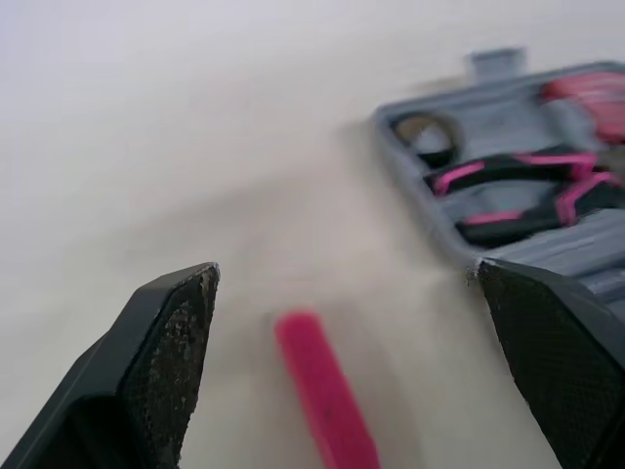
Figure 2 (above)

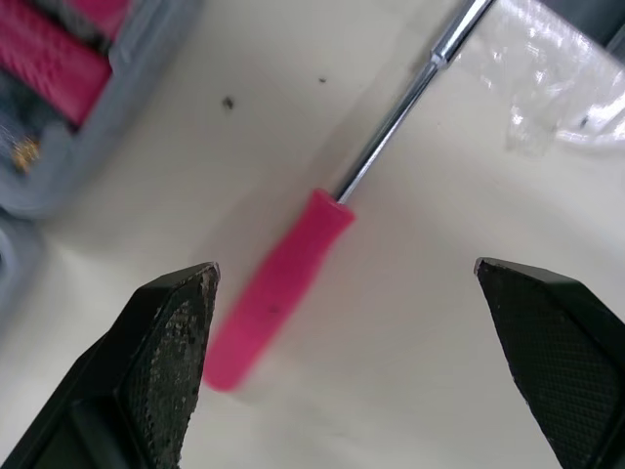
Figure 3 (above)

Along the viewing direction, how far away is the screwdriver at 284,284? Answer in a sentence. The screwdriver at 284,284 has a depth from the camera of 134 millimeters.
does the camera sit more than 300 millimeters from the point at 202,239 no
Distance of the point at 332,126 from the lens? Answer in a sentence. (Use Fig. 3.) The point at 332,126 has a depth from the camera of 127 millimeters.
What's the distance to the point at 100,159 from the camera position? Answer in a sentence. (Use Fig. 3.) The depth of the point at 100,159 is 126 millimeters.
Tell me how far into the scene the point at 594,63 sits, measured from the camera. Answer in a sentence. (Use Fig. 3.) The camera is separated from the point at 594,63 by 121 millimeters.
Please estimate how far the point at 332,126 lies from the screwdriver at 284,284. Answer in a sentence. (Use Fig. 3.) The screwdriver at 284,284 lies at a distance from the point at 332,126 of about 56 millimeters.
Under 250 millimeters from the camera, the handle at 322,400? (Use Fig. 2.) yes
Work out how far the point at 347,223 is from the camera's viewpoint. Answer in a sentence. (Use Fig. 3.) The distance from the camera to the point at 347,223 is 131 millimeters.
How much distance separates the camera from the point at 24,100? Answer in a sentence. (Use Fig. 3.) The point at 24,100 is at a depth of 122 millimeters.
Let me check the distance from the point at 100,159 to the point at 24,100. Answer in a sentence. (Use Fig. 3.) A straight line from the point at 100,159 to the point at 24,100 would be 30 millimeters long.
